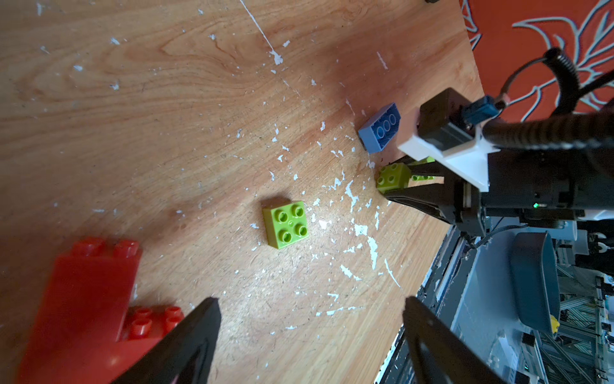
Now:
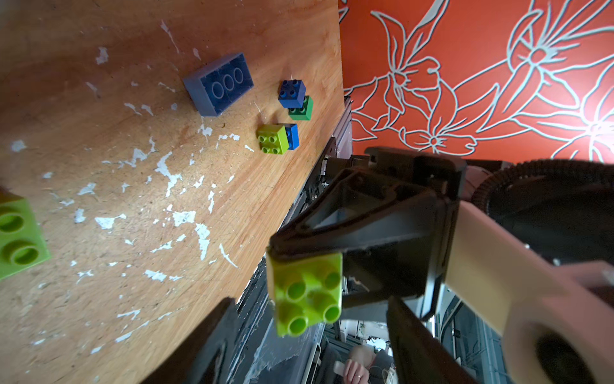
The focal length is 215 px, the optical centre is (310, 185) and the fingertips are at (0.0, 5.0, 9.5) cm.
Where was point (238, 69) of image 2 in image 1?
[392, 115]
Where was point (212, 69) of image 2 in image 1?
[375, 120]
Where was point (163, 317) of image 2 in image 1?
[350, 309]
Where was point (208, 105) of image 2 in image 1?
[375, 143]
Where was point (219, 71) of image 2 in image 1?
[379, 120]
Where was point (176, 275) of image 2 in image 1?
[357, 276]
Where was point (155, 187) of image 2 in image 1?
[345, 204]
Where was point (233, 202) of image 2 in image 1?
[392, 223]
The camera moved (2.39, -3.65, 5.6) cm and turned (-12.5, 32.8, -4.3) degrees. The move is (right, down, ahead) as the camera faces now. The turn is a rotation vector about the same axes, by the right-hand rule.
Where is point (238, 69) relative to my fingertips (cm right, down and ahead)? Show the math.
In image 1: (392, 115)
Lens distortion: small
With the camera's turn undone = (392, 115) rotated by (12.5, -32.8, 4.3) degrees = (273, 65)
Parallax in x = 273 - 238 = 35 px
Pixels from centre = 273 - 310 = -37 px
Depth = (focal length × move right - pixels from centre × move ahead) / parallax = (215 × 2.39 - (-37) × 5.6) / 35 = (513.85 - (-207.2)) / 35 = 721.05 / 35 = 20.6 cm
Right of the camera ≈ -6.9 cm
Down from the camera ≈ -10.4 cm
Offset = (right, down, depth) - fingertips = (-6.9, -10.4, 20.6) - (0.0, 5.0, 9.5) = (-6.9, -15.4, 11.1) cm
If I closed now, would that point be between the fingertips? no
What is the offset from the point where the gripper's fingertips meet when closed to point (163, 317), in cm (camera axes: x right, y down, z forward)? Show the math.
In image 1: (350, 309)
Lens distortion: small
With the camera's turn undone = (350, 309) rotated by (12.5, -32.8, 4.3) degrees = (216, 256)
Parallax in y = 256 - 317 = -61 px
Pixels from centre = 256 - 185 = 71 px
Depth = (focal length × move down - pixels from centre × move ahead) / parallax = (215 × (-3.65) - 71 × 5.6) / (-61) = (-784.75 - 397.6) / (-61) = -1182.35 / (-61) = 19.4 cm
Right of the camera ≈ -13.3 cm
Down from the camera ≈ 11.2 cm
Offset = (right, down, depth) - fingertips = (-13.3, 11.2, 19.4) - (0.0, 5.0, 9.5) = (-13.3, 6.2, 9.9) cm
If I closed now, would that point be between the fingertips? no
